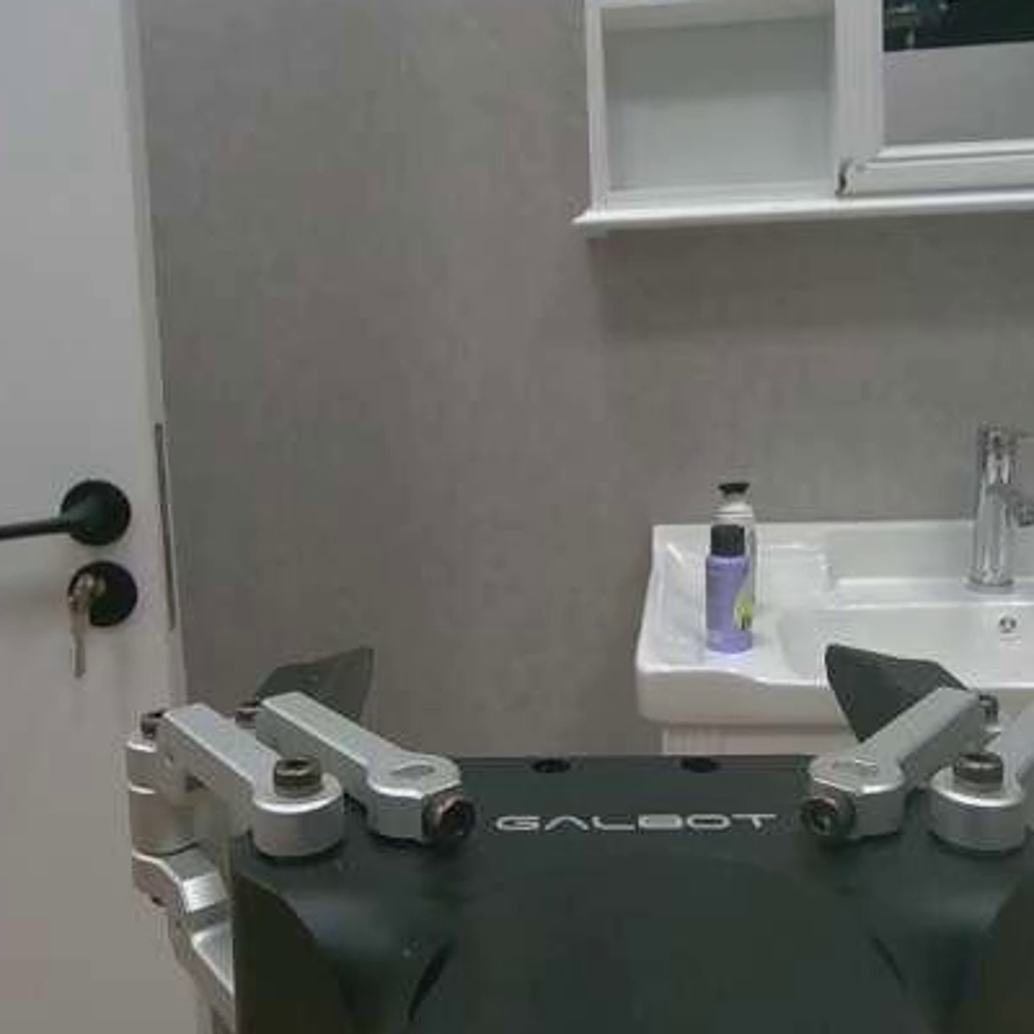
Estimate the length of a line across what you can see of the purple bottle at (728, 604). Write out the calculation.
Physical span ≈ 12.5 cm
Endpoints: (728, 526), (728, 652)
Span in pixels = 652 - 526 = 126 px
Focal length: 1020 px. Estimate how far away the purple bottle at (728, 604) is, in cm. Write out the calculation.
Depth = focal length · physical span / span in pixels = 1020 · 12.5 / 126 = 101.2 cm
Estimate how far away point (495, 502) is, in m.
1.331
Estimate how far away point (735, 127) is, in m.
1.231
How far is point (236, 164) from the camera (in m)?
1.327
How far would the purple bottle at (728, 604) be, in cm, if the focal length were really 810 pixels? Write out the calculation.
Depth = focal length · physical span / span in pixels = 810 · 12.5 / 126 = 80.4 cm
